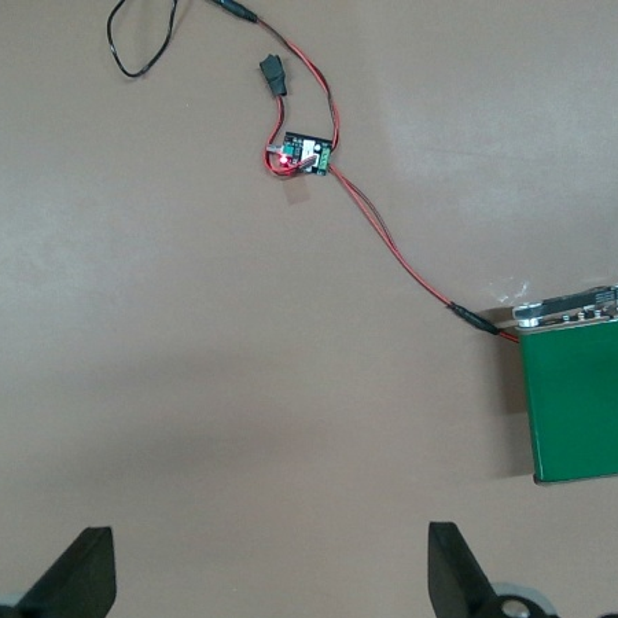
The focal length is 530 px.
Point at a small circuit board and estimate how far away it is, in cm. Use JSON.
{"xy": [298, 147], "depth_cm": 53.7}
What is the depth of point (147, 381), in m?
0.599
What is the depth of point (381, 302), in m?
0.567
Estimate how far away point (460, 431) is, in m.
0.584
